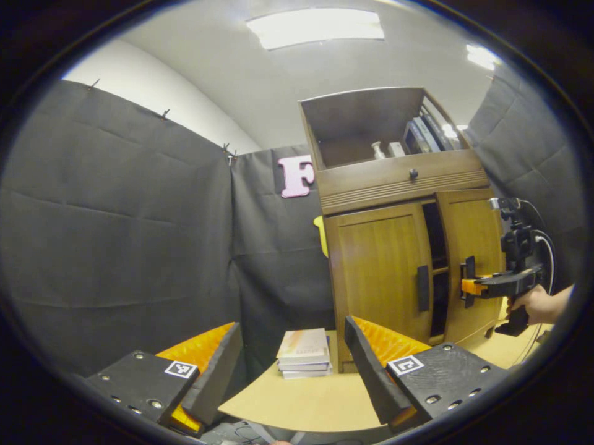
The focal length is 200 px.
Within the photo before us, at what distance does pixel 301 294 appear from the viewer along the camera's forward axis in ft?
3.800

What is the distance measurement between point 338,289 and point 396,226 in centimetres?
25.8

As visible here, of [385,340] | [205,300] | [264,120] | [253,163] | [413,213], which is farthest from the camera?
[264,120]

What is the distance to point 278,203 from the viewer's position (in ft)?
4.399

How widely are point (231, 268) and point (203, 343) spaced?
1.138m

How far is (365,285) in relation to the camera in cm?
49.9

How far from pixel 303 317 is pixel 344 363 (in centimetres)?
72.3

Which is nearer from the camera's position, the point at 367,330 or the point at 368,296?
the point at 367,330

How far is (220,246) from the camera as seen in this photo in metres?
1.137

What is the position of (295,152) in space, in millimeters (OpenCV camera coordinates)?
(-8, -612, 1447)

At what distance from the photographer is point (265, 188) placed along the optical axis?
138.2 cm

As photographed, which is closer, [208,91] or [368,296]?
[368,296]

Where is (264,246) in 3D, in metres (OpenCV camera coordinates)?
(-0.207, 0.177, 1.242)

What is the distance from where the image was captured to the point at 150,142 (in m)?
0.827

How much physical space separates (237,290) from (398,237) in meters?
1.018

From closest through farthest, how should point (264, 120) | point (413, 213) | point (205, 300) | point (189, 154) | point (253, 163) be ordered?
point (413, 213)
point (205, 300)
point (189, 154)
point (253, 163)
point (264, 120)

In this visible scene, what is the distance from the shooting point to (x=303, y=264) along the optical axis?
3.960 ft

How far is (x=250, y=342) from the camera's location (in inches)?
42.80

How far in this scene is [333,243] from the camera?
21.58 inches

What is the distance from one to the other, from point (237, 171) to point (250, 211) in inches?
16.40

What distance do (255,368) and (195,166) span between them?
1.666m

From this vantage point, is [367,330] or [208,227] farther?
[208,227]

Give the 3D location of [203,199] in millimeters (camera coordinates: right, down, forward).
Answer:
(-583, -167, 1131)
